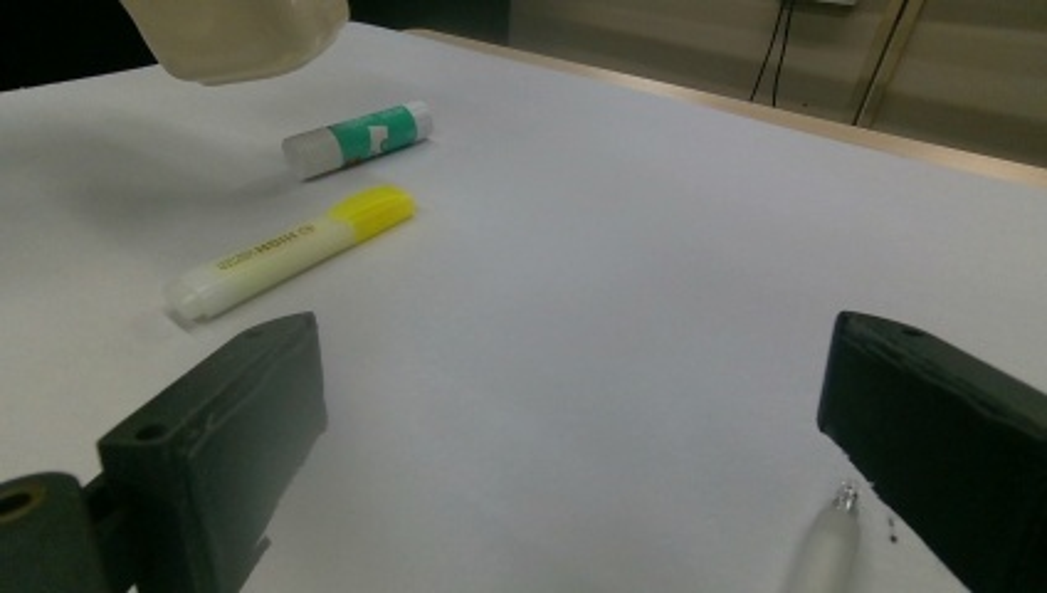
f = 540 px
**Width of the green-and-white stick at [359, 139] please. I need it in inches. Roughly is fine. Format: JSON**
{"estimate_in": 1}

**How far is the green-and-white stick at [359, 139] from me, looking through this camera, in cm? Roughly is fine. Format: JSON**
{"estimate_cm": 33}

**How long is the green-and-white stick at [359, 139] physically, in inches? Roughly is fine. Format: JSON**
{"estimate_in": 4}

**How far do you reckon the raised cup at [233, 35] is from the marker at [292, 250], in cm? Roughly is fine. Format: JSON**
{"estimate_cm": 10}

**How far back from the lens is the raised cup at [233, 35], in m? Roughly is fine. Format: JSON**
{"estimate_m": 0.24}

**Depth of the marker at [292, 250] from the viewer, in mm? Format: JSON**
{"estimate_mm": 241}

